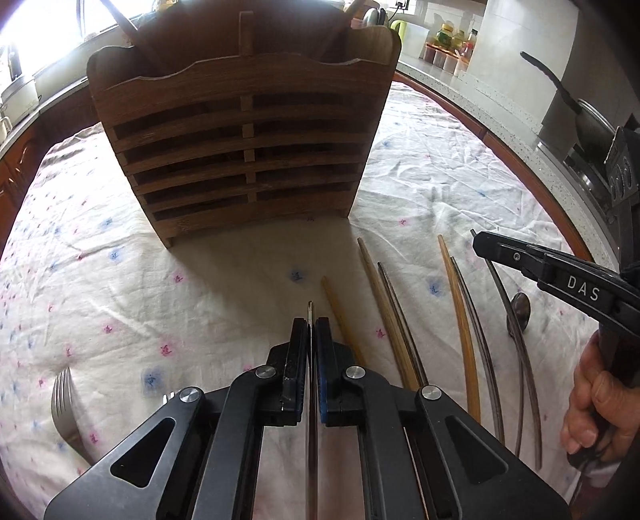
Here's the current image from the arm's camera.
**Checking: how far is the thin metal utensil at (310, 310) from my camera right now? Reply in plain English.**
Looks like 13.5 cm.

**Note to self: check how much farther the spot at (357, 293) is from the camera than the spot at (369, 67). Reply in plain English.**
Depth difference is 6.2 cm.

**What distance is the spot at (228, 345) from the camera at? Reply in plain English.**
That's 12.5 cm.

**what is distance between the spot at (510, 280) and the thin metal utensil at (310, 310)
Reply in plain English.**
Approximately 18.8 cm.

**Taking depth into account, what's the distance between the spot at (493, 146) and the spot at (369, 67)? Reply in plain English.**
Close to 44.5 cm.

